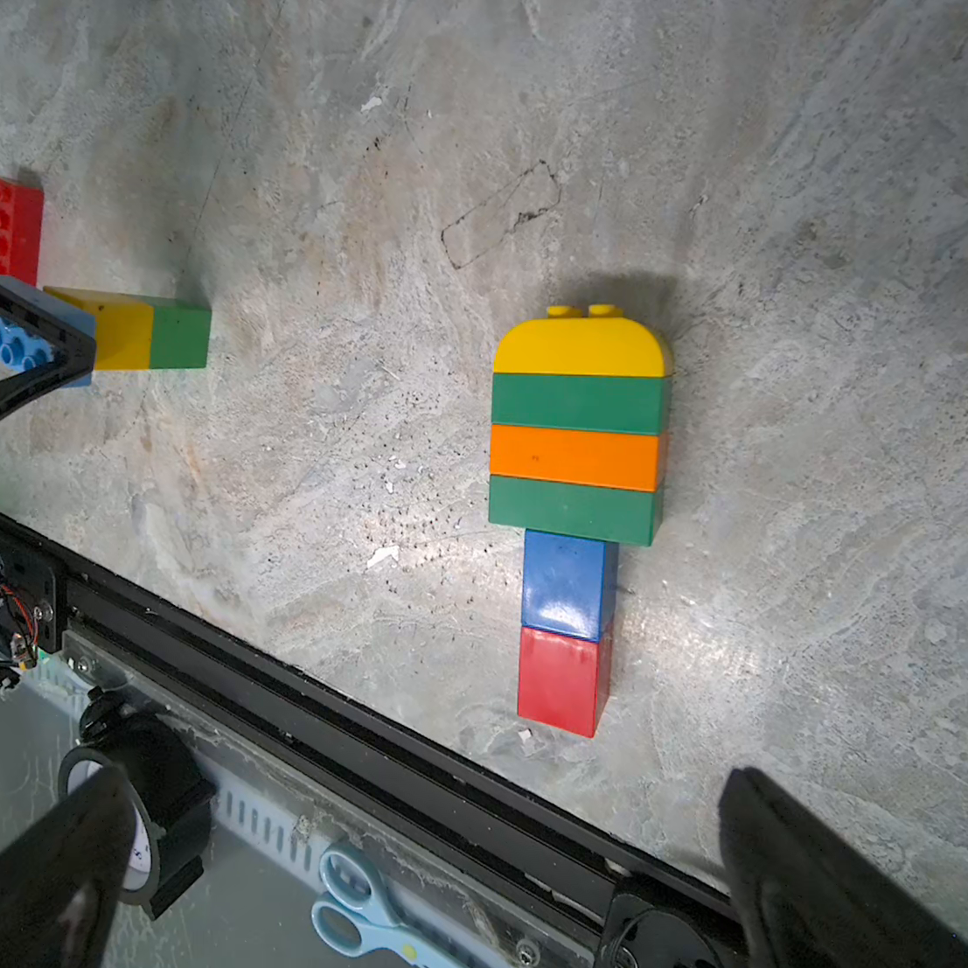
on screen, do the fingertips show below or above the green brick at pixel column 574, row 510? below
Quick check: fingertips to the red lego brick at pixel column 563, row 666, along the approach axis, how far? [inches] 4.6
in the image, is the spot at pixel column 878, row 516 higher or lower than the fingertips higher
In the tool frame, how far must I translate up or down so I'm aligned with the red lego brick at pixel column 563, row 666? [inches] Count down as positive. 3.3
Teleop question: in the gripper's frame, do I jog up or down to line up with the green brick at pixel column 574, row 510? down
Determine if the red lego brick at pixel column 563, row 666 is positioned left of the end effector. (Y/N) N
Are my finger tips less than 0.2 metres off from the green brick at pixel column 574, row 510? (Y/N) Y
